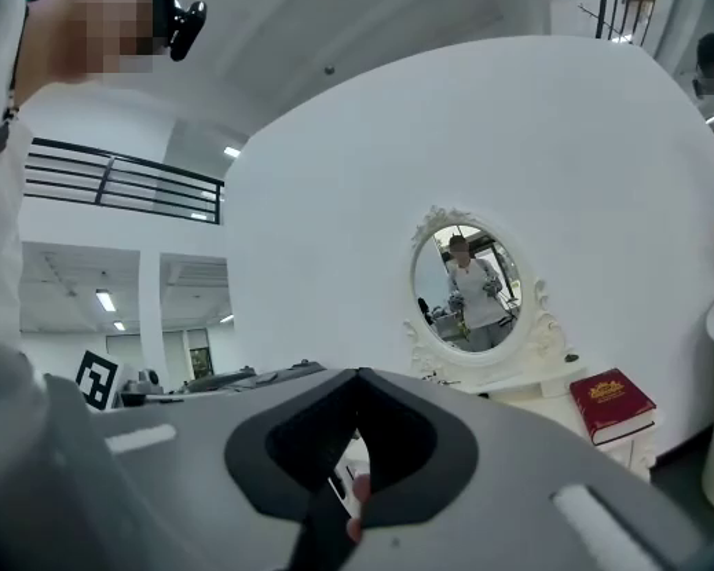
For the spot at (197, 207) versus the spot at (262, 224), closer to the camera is the spot at (262, 224).
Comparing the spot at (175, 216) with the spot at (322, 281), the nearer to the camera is the spot at (322, 281).
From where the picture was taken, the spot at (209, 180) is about 244 cm away.
